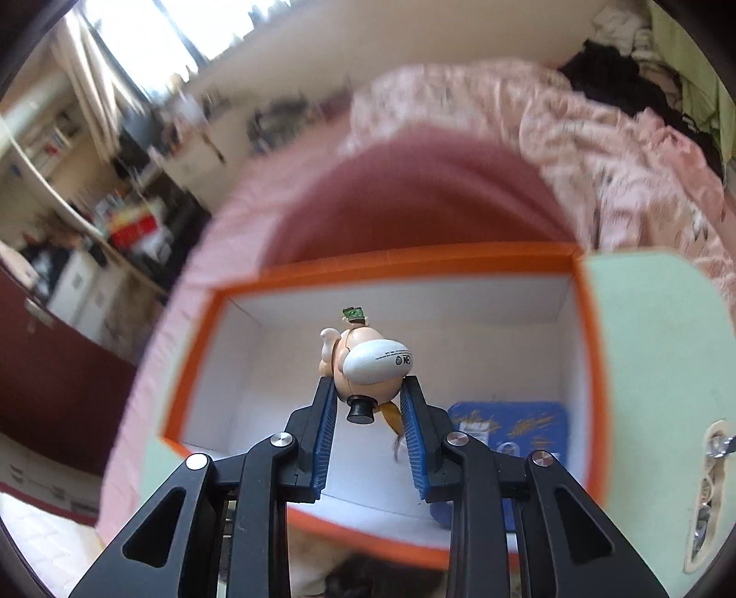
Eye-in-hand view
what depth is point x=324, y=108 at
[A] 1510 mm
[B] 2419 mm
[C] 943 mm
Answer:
[C]
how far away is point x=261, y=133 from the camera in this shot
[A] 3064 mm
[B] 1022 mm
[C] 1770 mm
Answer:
[B]
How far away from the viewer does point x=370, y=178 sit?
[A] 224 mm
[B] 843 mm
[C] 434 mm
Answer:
[A]
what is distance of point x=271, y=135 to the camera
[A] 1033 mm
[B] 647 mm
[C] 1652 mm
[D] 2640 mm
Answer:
[A]
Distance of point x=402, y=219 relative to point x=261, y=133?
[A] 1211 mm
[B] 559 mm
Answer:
[A]
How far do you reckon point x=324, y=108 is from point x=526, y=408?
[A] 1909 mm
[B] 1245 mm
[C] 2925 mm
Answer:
[B]
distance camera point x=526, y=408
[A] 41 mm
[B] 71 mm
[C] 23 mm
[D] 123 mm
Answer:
[D]
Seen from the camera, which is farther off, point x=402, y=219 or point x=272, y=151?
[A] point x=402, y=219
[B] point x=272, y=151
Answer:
[B]
